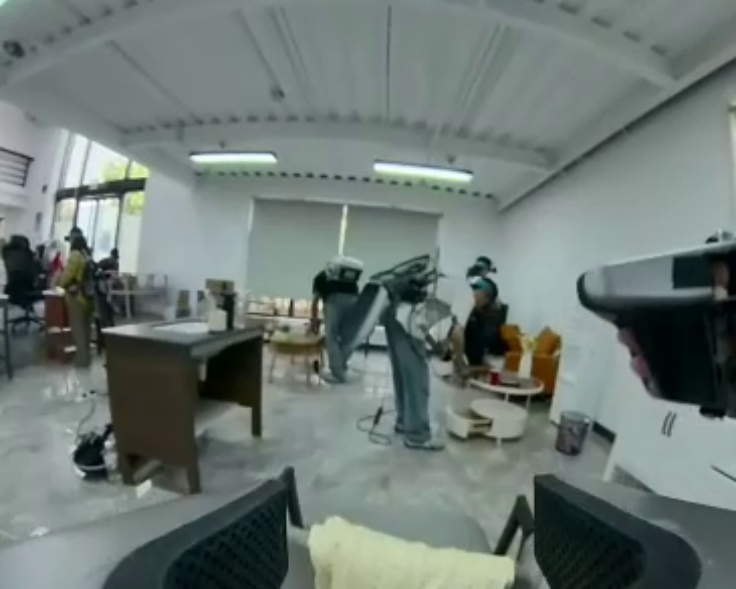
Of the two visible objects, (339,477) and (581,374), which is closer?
(339,477)

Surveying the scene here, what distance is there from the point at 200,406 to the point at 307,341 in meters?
1.508

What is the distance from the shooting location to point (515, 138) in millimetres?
3030

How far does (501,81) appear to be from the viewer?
2.199 m

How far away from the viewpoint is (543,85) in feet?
6.859

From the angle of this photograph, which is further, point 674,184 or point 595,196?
point 595,196

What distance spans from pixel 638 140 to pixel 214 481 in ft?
12.709

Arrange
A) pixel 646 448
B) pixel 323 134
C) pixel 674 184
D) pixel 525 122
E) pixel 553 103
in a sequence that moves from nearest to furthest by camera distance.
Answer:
1. pixel 646 448
2. pixel 674 184
3. pixel 553 103
4. pixel 525 122
5. pixel 323 134

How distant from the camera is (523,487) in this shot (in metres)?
1.385

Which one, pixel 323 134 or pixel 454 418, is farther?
pixel 323 134

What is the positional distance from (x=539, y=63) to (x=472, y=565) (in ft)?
9.470

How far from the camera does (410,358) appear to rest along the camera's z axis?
6.148ft

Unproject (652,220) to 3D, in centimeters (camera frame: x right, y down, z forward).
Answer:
(213.6, -64.3, 175.0)

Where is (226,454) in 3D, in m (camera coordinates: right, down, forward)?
(-0.853, 0.911, 1.590)

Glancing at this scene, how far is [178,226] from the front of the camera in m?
4.641

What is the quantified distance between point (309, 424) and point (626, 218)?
3.103 metres

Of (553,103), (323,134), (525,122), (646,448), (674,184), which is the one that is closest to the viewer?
(646,448)

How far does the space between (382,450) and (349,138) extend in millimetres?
3158

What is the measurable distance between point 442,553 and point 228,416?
2333mm

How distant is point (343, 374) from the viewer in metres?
3.269

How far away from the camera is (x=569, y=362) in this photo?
2.235m

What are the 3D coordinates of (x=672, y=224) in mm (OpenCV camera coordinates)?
(2117, -576, 1543)

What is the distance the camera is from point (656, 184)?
1.714 m
